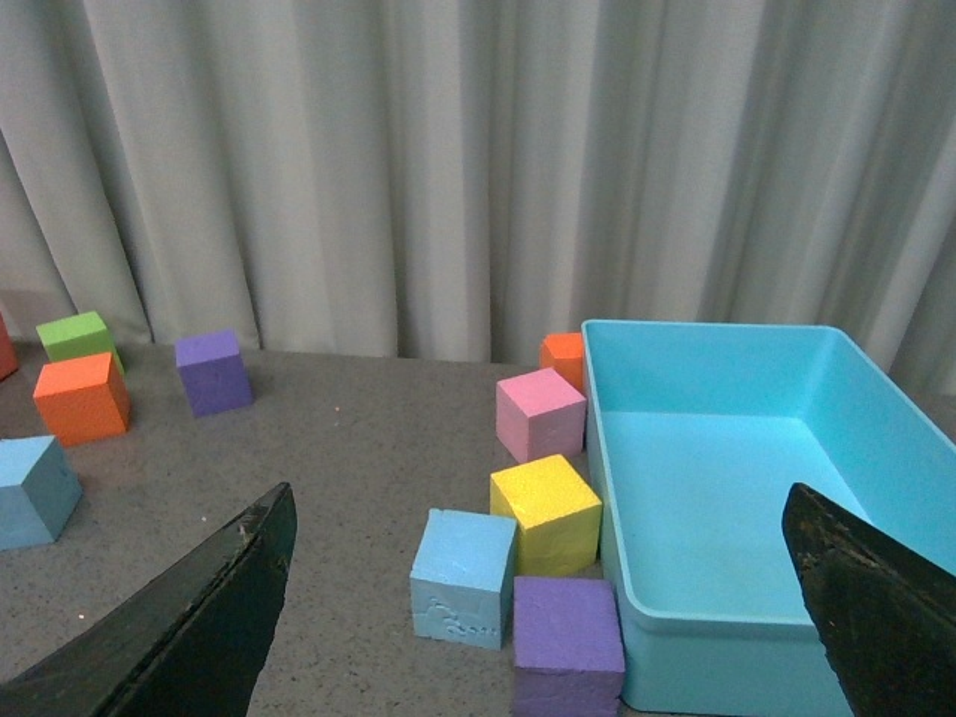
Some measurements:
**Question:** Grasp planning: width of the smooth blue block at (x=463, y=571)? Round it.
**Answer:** about 0.06 metres

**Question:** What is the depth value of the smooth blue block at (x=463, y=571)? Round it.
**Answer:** about 0.37 metres

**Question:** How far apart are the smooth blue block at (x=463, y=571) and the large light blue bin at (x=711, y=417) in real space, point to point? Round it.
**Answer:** about 0.35 metres

